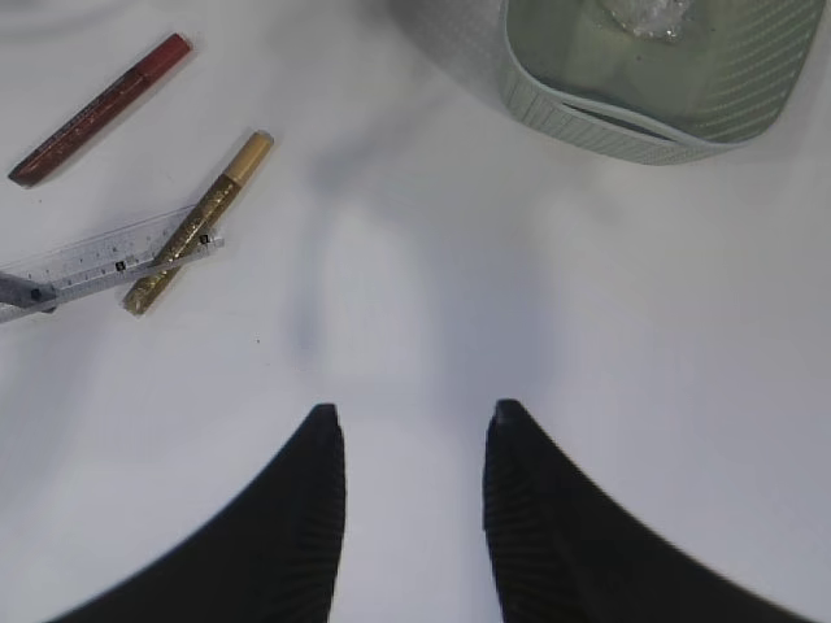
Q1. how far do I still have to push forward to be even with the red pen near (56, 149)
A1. 28.7 cm

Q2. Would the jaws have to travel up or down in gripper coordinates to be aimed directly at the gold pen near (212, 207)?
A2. Down

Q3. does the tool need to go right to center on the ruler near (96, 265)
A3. No

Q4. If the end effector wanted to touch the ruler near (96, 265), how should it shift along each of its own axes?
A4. Left: 18.3 cm / down: 7.3 cm / forward: 25.9 cm

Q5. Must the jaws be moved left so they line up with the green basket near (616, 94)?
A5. No

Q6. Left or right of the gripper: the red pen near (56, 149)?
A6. Left

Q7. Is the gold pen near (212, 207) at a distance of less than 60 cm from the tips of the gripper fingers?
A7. Yes

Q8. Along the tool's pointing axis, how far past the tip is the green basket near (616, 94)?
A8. 31.3 cm

